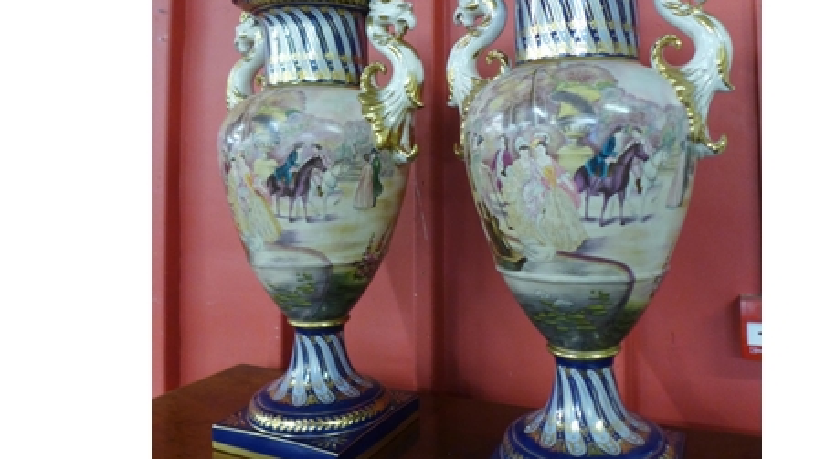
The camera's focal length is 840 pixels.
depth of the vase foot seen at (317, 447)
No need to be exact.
It's roughly 94cm from the lens.
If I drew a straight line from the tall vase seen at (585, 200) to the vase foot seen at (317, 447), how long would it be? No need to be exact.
approx 43cm
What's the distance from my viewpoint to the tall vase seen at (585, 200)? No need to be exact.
The camera is 79cm from the tall vase seen at (585, 200).
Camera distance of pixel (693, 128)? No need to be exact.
Looks like 82cm.
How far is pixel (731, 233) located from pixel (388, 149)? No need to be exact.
44cm
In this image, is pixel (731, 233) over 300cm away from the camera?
No
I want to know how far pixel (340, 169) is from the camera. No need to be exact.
It's roughly 96cm from the lens.
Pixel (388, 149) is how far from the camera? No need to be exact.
Its depth is about 98cm.
